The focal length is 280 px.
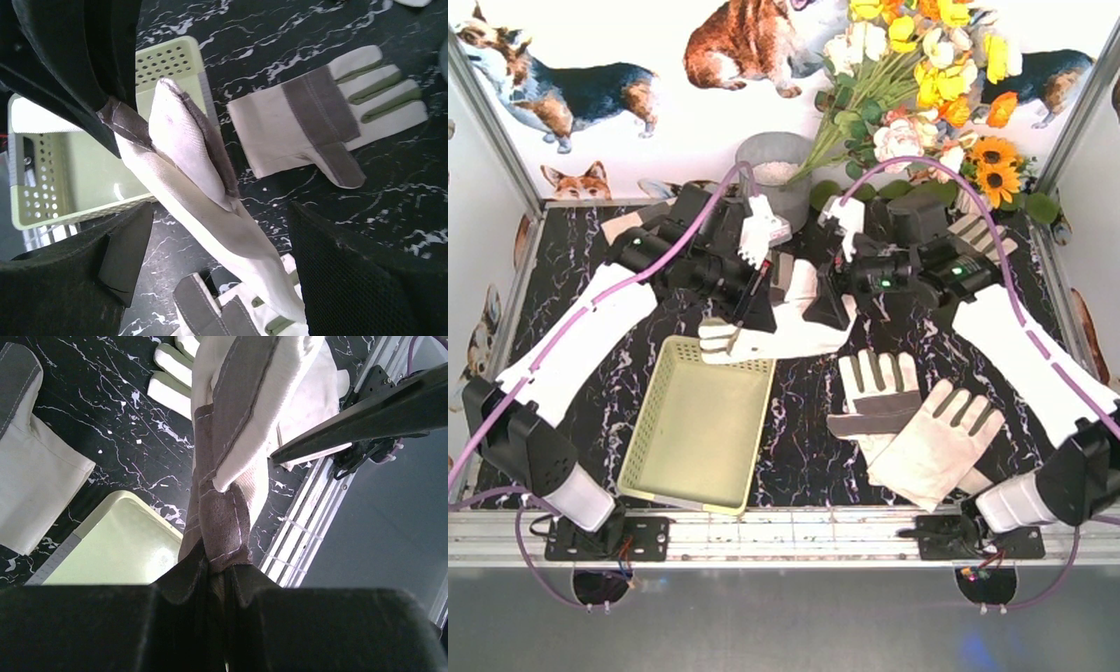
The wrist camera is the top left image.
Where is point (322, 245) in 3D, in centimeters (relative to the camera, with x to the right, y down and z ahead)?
(3.5, 2.7, 9.8)

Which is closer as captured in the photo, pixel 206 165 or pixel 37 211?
pixel 206 165

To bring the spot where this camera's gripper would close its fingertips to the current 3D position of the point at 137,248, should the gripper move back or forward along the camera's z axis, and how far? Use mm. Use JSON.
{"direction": "back", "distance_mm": 27}

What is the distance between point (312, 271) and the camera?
4.25 inches

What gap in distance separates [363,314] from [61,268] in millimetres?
76

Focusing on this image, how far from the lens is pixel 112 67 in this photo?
0.131 metres

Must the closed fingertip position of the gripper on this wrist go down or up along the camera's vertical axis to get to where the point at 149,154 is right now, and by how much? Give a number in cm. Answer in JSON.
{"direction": "up", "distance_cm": 2.8}

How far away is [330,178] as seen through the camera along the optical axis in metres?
0.372

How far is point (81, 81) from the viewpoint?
4.66 inches

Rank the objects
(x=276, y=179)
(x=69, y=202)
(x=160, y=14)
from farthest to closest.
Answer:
(x=160, y=14) > (x=69, y=202) > (x=276, y=179)

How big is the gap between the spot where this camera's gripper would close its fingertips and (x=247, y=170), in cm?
26.3

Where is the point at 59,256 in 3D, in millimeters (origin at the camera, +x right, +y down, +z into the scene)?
(-44, 23, 72)

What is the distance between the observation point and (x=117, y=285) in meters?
0.099

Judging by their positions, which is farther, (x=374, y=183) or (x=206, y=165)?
(x=374, y=183)

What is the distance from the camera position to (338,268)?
8.4 cm

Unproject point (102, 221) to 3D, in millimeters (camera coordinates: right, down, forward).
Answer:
(-192, 79, 429)

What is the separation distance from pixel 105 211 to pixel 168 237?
0.097 m

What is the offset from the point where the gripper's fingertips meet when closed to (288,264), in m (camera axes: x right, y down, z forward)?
(0.088, 0.106, 0.215)

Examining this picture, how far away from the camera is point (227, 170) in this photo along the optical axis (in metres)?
0.104

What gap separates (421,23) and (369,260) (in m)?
0.499

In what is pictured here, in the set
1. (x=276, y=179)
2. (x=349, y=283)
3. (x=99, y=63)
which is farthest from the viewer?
(x=276, y=179)

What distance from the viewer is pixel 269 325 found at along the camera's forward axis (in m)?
0.349

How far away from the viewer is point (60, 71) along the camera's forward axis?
0.106 metres

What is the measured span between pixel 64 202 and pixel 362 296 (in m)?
0.467

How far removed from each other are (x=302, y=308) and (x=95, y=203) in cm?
37.4

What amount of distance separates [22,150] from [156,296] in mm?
287

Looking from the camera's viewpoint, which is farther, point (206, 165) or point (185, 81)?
point (185, 81)
